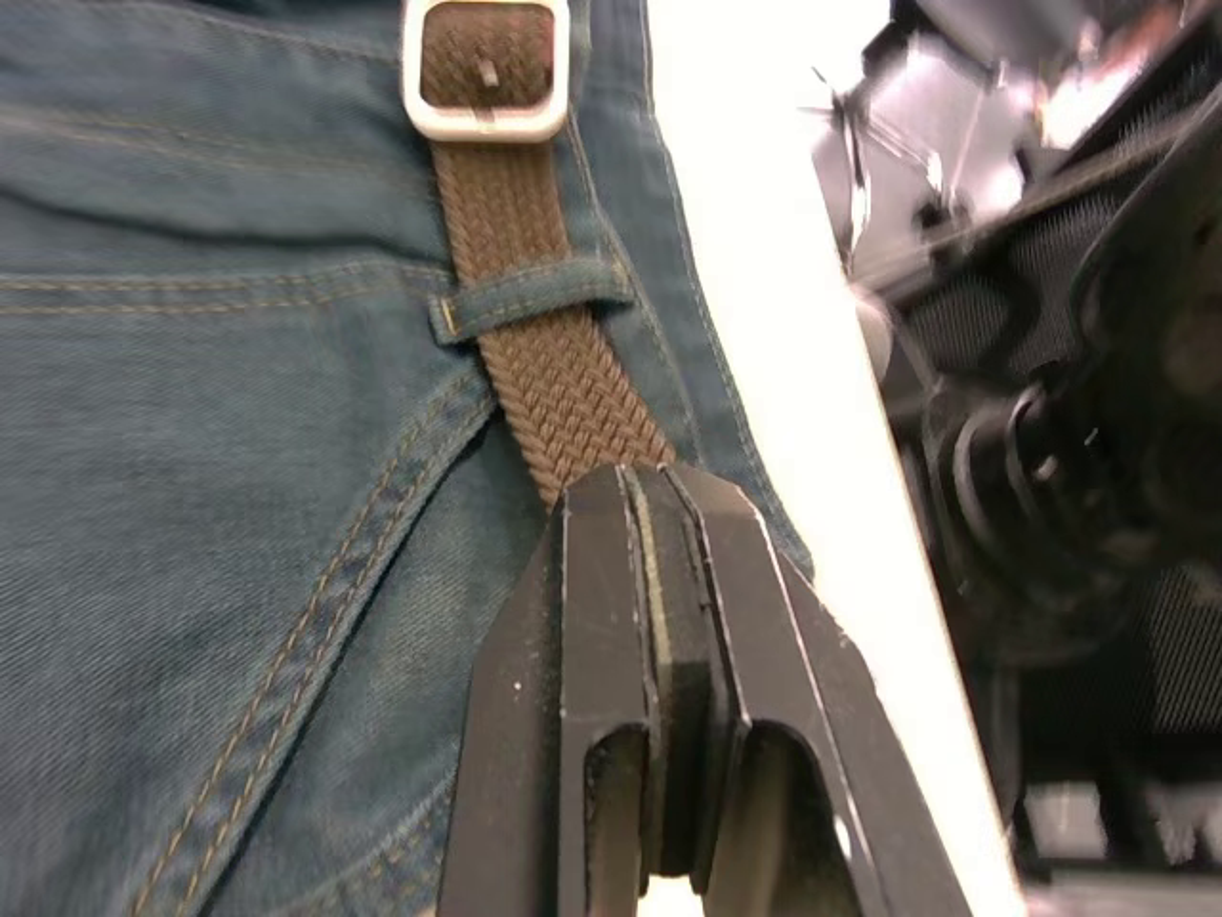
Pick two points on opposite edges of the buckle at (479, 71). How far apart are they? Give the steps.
Physical size ≈ 4.0 cm
Endpoints: (403, 71), (568, 71)
Size in the image = 568 − 403 = 165 px
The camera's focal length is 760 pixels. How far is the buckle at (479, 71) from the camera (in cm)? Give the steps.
Distance from the camera = focal length × physical size ÷ size in the image = 760 × 4.0 ÷ 165 = 18.4 cm
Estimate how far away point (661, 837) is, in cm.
6.4
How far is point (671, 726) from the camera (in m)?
0.06
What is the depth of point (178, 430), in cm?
15.2
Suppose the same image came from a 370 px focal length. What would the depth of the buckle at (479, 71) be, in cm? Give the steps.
Distance from the camera = focal length × physical size ÷ size in the image = 370 × 4.0 ÷ 165 = 9.0 cm
